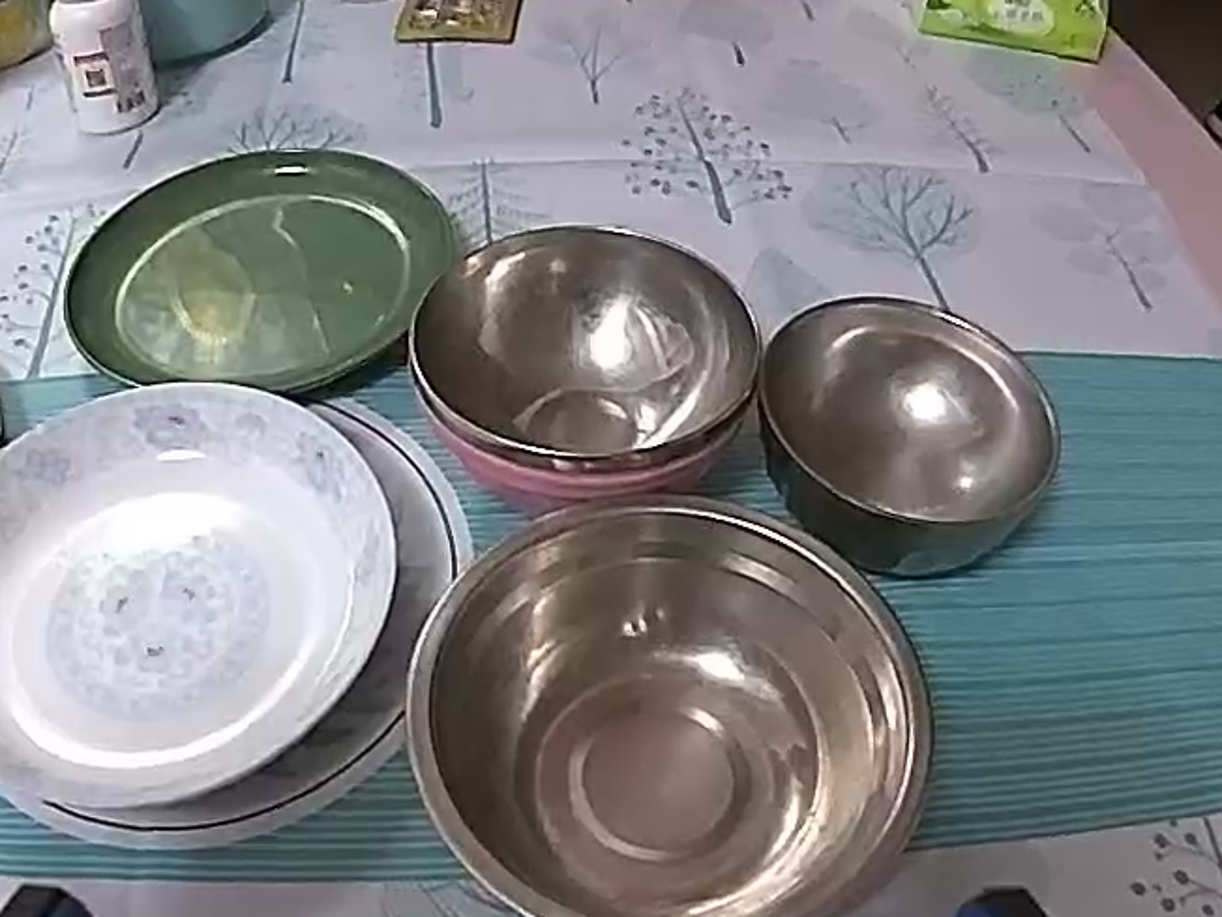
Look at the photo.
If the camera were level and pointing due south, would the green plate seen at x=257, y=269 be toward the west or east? east
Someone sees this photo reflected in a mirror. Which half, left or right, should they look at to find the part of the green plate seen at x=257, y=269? right
